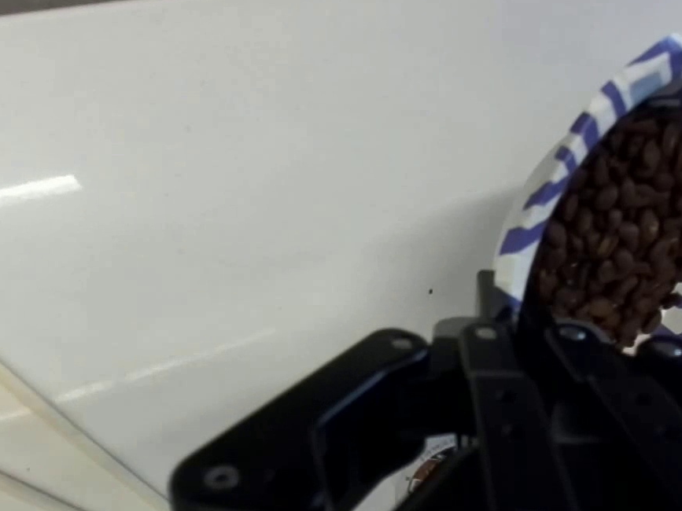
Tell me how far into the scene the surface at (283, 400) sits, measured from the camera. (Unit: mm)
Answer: Somewhere near 104 mm.
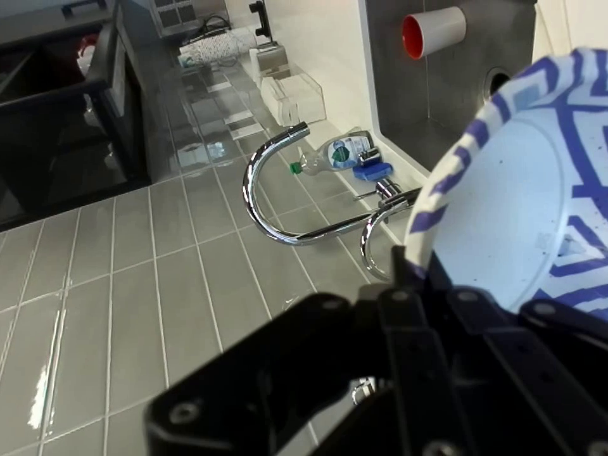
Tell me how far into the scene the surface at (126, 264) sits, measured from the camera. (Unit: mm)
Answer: Somewhere near 1100 mm.
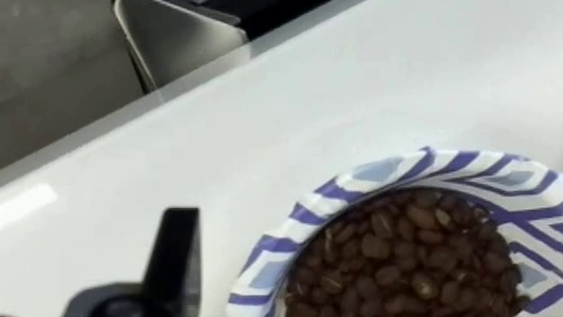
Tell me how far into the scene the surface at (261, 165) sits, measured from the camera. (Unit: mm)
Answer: Somewhere near 284 mm.
